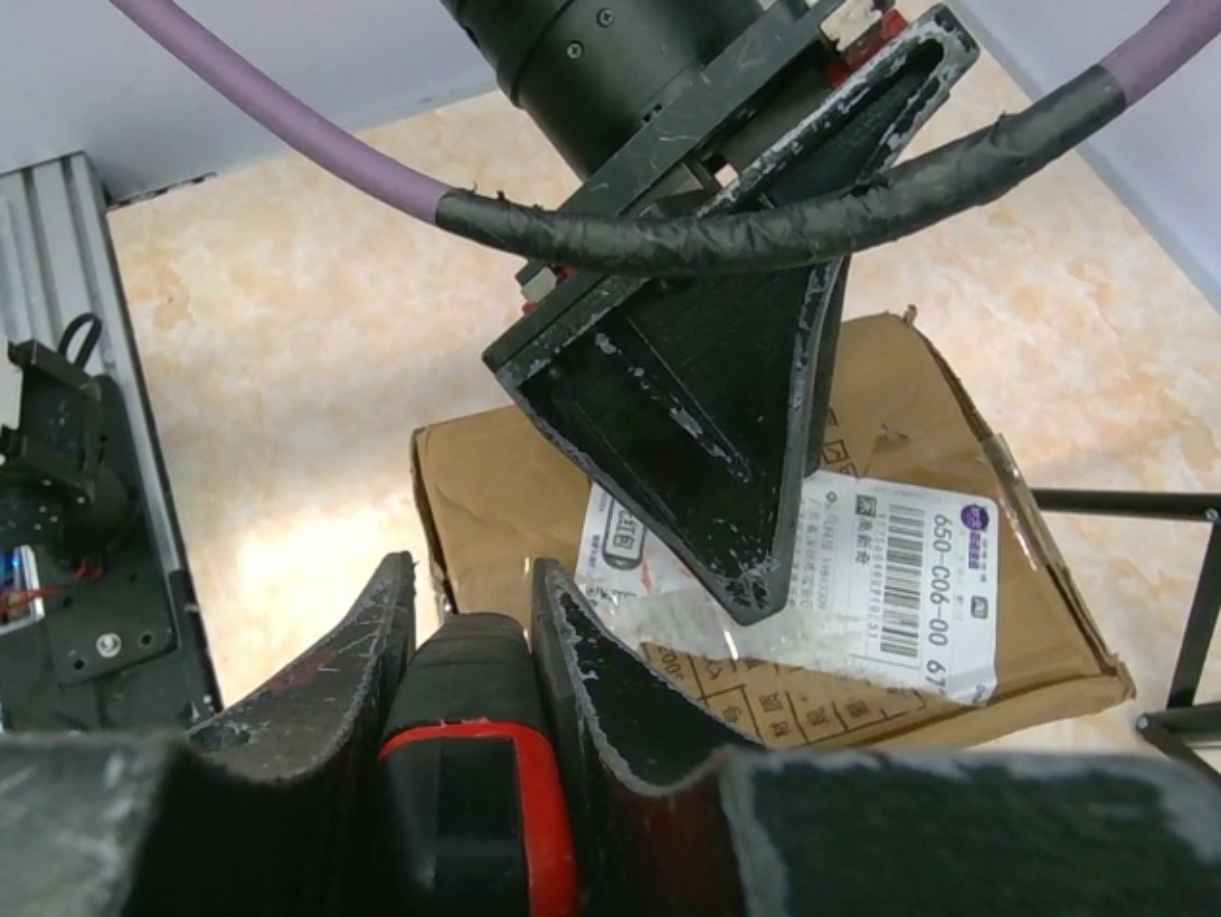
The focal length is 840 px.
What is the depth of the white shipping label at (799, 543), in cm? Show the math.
Physical size ≈ 6.1 cm
Opposite edges: (780, 662), (811, 476)
Apparent size = √((811 − 780)² + (662 − 476)²) = 189 px
Depth = focal length × physical size ÷ apparent size = 840 × 6.1 ÷ 189 = 27.1 cm
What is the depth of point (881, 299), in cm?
57.6
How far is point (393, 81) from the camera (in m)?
0.683
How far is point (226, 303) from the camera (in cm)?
59.0
